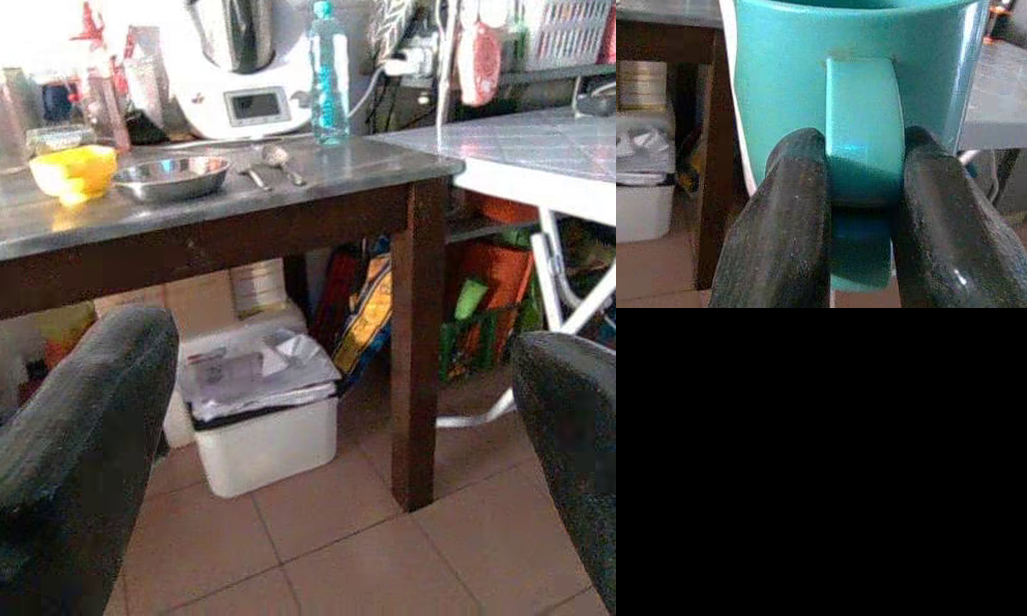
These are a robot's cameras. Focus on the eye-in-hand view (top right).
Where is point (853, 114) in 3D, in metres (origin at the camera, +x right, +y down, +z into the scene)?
(0.006, -0.008, 0.082)

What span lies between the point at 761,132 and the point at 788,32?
0.039 meters

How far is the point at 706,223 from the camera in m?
1.014

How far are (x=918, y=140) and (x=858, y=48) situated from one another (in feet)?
0.084

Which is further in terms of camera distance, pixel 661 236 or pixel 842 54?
pixel 661 236

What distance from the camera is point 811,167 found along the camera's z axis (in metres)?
0.074

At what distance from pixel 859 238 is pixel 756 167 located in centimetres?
6.4

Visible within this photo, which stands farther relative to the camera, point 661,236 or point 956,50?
point 661,236

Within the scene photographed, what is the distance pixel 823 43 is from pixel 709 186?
2.969 ft

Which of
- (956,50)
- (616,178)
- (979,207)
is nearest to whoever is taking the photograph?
(979,207)

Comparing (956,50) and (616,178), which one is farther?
(616,178)

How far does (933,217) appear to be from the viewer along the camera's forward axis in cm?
6.5

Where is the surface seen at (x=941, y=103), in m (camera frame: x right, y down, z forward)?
(0.033, -0.014, 0.115)

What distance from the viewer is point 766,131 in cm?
12.5

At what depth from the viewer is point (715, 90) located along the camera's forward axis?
33.10 inches

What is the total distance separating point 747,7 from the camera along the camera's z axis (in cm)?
10.5

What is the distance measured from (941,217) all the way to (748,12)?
0.071 meters

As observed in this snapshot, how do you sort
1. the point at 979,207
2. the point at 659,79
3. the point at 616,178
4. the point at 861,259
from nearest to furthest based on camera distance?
the point at 979,207, the point at 861,259, the point at 616,178, the point at 659,79

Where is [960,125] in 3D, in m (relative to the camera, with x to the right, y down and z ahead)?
(0.044, -0.009, 0.134)

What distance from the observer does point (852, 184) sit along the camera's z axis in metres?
0.078

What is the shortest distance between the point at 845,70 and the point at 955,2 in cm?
3.3

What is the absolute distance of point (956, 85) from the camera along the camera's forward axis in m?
0.116

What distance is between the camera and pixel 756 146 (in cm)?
13.4
